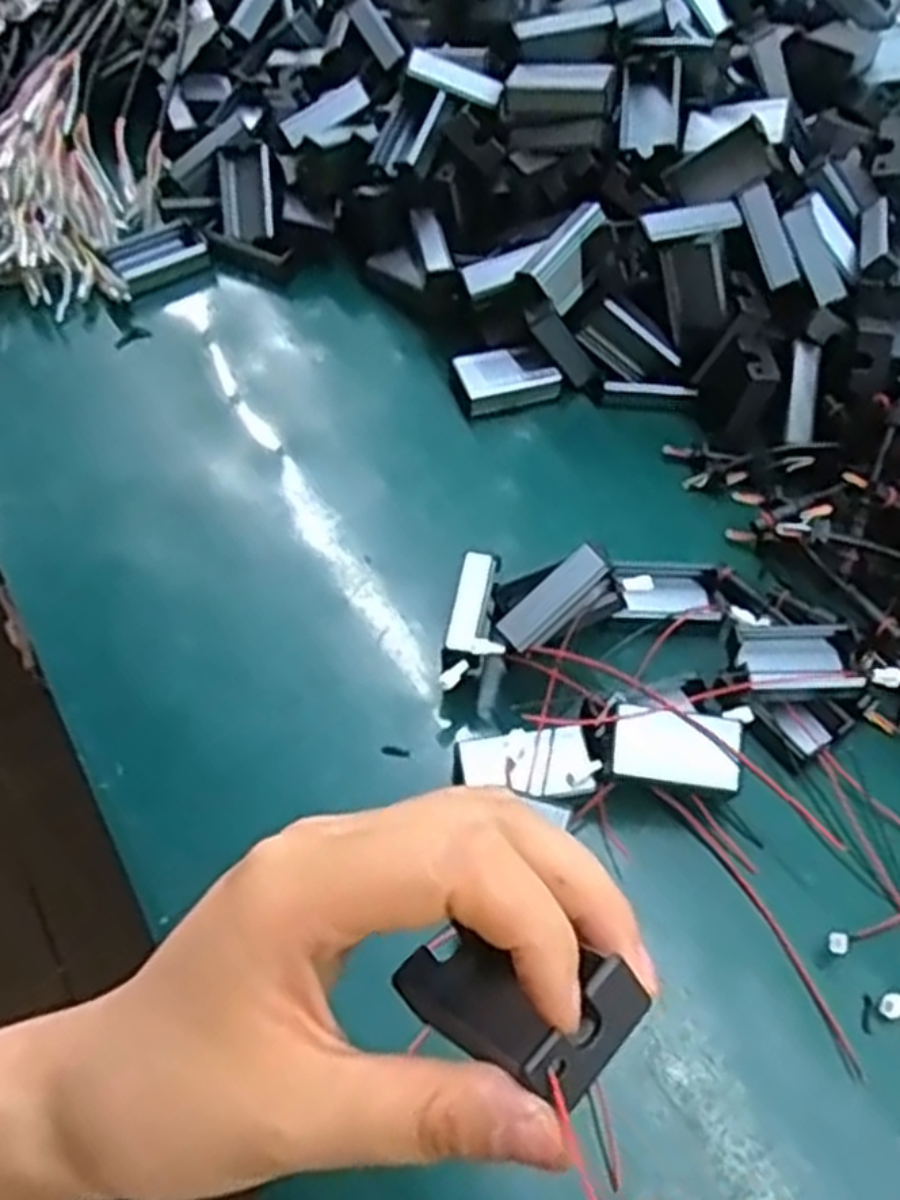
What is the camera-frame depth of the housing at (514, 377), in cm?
53.5
